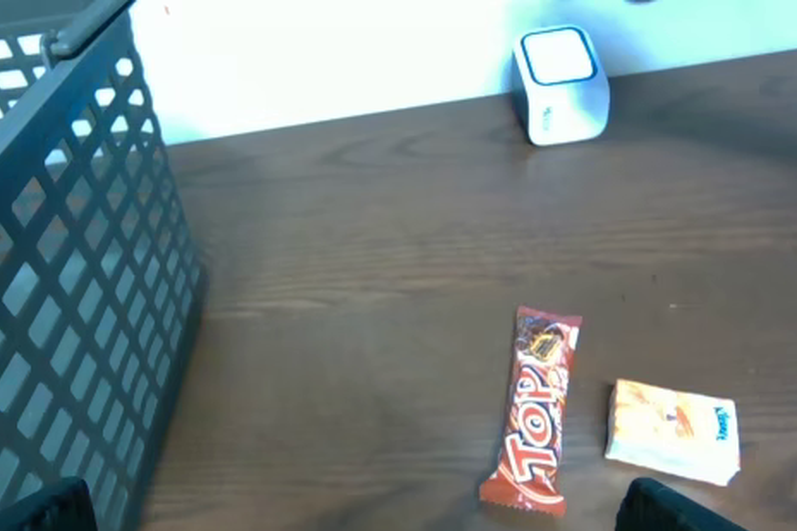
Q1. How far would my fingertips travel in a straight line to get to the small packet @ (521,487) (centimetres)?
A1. About 30.1 cm

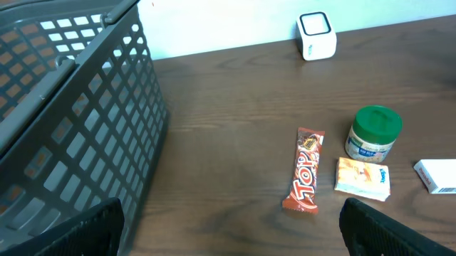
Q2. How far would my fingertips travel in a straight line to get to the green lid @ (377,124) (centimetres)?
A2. About 35.4 cm

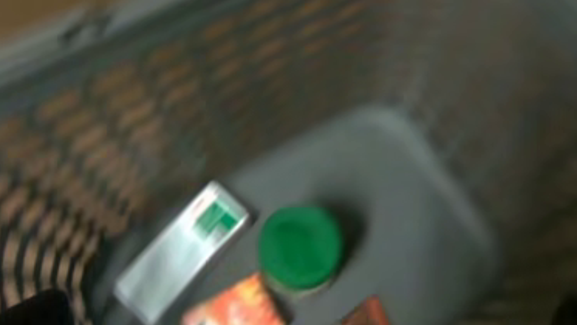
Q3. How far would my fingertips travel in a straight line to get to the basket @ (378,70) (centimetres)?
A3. About 40.5 cm

